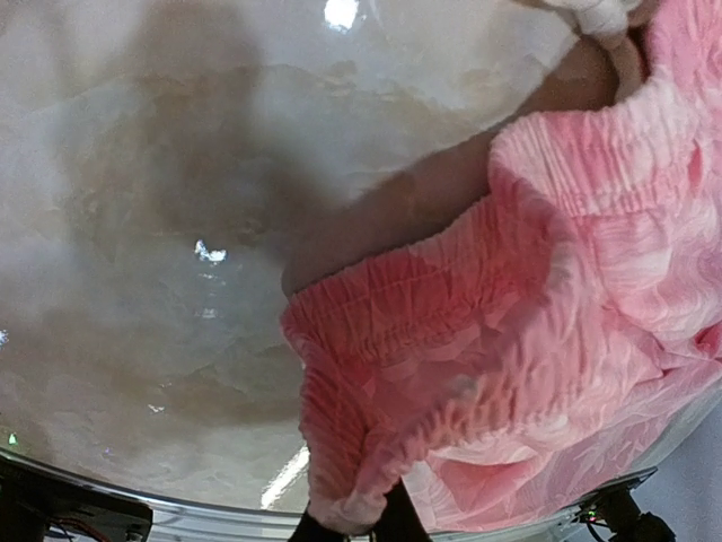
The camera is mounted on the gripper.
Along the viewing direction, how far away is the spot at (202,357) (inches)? 5.0 in
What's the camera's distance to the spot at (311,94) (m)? 0.091 m
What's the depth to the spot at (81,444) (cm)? 13.8 cm
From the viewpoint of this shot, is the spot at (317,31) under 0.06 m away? no
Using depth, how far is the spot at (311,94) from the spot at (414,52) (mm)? 29 mm
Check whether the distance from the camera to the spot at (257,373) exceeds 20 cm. no
